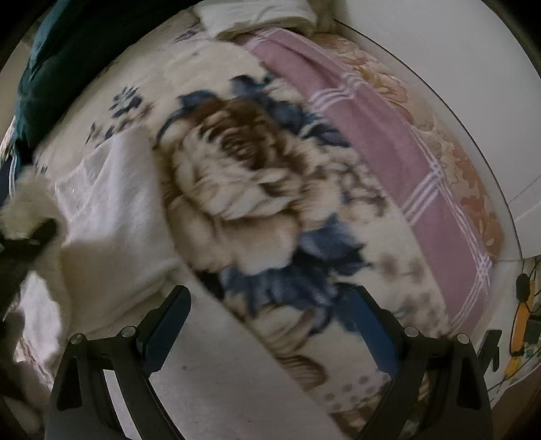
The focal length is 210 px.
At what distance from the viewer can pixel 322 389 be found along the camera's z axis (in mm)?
120

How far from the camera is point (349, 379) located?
0.121 metres

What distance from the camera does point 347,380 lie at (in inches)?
4.75
